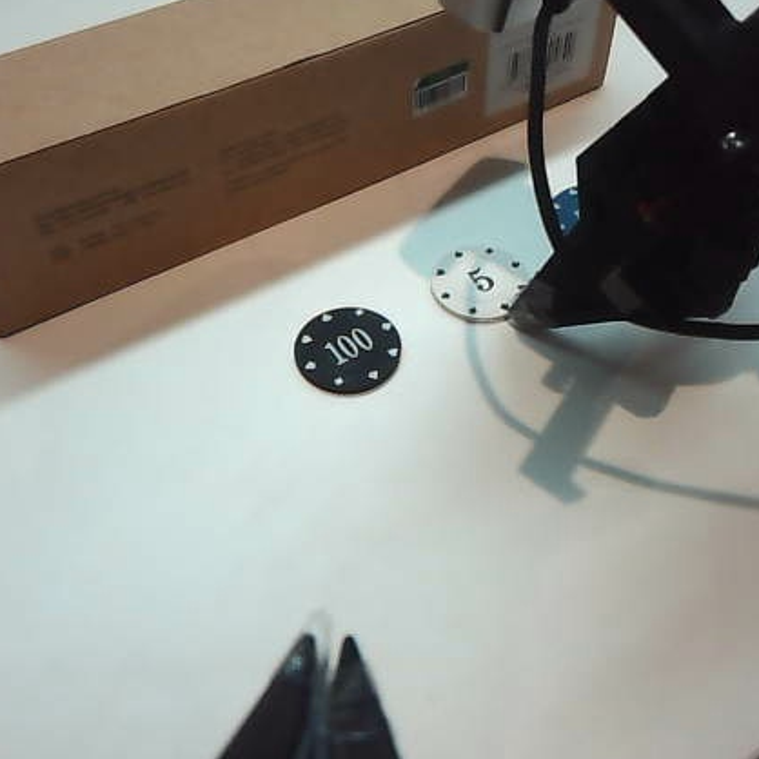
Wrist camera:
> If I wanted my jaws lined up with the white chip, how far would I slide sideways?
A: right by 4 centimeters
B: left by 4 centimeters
A
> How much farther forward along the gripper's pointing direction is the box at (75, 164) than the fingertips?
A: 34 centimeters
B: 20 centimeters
B
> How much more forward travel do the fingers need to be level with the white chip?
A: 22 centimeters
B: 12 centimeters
A
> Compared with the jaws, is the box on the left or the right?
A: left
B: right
A
